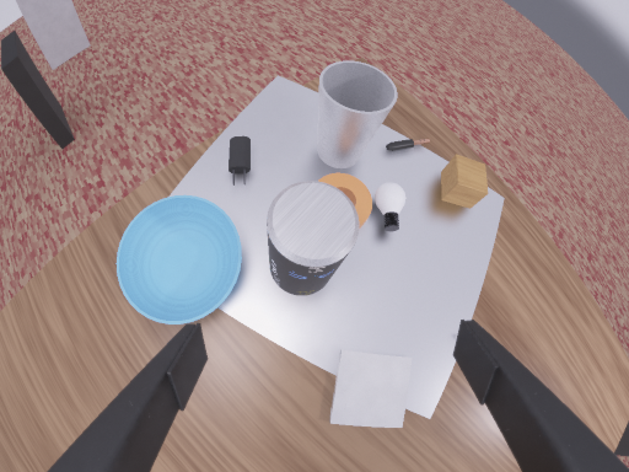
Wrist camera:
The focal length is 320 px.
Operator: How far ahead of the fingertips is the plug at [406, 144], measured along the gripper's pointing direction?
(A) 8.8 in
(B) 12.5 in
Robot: (B)
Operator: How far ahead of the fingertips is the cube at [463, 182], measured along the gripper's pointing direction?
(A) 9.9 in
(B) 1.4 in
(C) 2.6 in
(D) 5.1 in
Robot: (A)
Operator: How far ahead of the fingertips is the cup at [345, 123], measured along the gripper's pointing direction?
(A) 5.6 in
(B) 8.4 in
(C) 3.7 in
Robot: (B)
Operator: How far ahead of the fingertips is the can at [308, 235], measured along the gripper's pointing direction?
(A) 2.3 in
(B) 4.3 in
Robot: (B)
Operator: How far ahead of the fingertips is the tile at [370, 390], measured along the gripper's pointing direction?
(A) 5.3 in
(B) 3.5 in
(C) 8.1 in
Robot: (A)
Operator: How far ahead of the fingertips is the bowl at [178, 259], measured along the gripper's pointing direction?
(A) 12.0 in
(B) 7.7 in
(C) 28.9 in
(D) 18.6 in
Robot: (B)
